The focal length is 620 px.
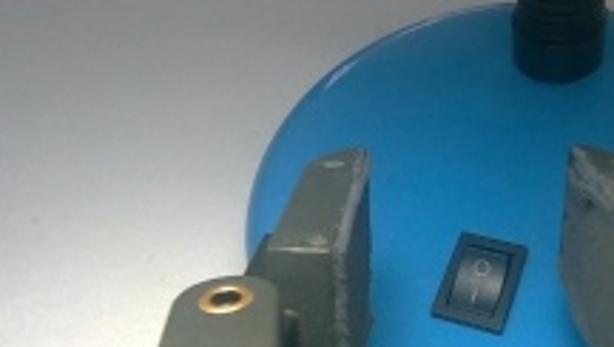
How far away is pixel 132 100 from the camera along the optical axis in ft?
0.770

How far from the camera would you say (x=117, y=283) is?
0.598 ft

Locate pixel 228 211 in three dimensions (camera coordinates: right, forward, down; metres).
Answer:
(-0.022, 0.190, 0.012)

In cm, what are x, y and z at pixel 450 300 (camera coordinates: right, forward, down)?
(3.0, 12.4, 2.6)

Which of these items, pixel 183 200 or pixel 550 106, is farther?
pixel 183 200

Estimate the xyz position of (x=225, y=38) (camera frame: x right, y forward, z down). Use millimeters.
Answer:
(-29, 248, -51)

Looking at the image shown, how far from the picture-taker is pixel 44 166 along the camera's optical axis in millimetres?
222

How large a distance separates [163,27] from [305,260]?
0.204m

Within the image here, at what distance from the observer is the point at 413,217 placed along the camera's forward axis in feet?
0.461

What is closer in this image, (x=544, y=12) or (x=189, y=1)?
(x=544, y=12)

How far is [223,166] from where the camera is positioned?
0.666 ft

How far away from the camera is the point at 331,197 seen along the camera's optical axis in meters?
0.091

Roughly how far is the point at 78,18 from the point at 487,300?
0.731 ft

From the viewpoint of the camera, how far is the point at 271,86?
8.79 inches

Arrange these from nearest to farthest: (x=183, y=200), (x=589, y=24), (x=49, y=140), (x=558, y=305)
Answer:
(x=558, y=305), (x=589, y=24), (x=183, y=200), (x=49, y=140)

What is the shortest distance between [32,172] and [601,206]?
7.48 inches

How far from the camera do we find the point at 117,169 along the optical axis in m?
0.213

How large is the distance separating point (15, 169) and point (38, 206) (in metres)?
0.022

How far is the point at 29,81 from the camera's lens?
25.7 cm

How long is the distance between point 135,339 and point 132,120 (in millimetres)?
86

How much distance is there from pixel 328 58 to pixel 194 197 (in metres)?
0.071

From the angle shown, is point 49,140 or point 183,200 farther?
point 49,140

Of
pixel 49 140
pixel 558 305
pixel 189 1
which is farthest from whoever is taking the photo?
pixel 189 1
